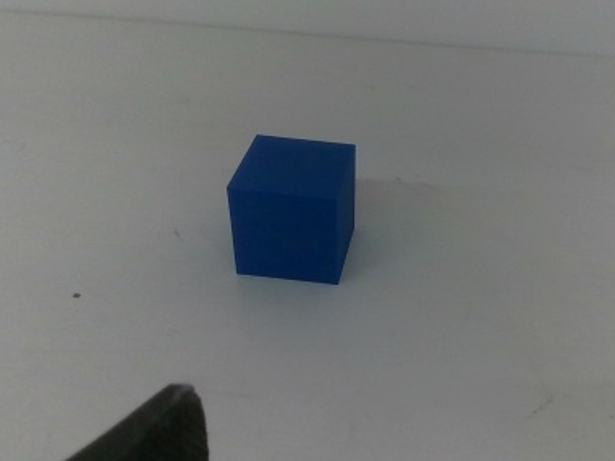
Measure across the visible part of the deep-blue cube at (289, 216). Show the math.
Actual span ≈ 7.0 cm
Edges: (283, 277), (297, 140)
Span in pixels = √((297 − 283)² + (277 − 140)²) = 138 px
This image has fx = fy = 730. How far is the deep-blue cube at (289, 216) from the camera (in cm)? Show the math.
Depth = focal length × actual span ÷ span in pixels = 730 × 7.0 ÷ 138 = 37.0 cm
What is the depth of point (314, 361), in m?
0.33
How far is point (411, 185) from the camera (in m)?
0.45
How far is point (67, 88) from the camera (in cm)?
51.6
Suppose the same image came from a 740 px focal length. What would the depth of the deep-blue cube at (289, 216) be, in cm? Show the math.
Depth = focal length × actual span ÷ span in pixels = 740 × 7.0 ÷ 138 = 37.5 cm
